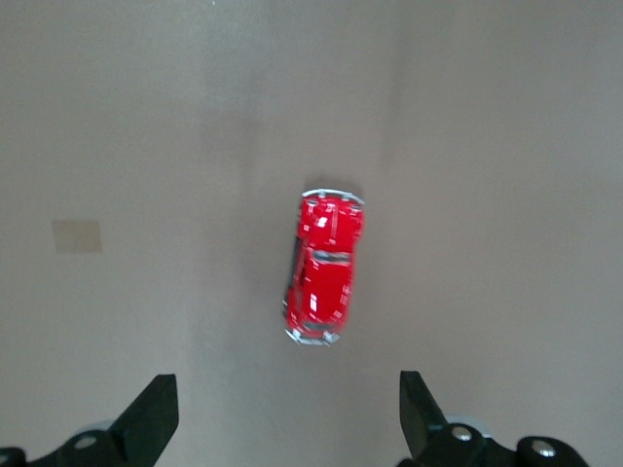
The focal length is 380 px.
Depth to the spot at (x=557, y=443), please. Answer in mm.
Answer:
Approximately 95 mm.
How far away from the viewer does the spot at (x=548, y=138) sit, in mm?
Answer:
Approximately 291 mm.
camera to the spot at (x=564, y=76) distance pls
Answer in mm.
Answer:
Approximately 281 mm.
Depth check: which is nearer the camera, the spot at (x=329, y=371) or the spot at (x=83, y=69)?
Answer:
The spot at (x=83, y=69).
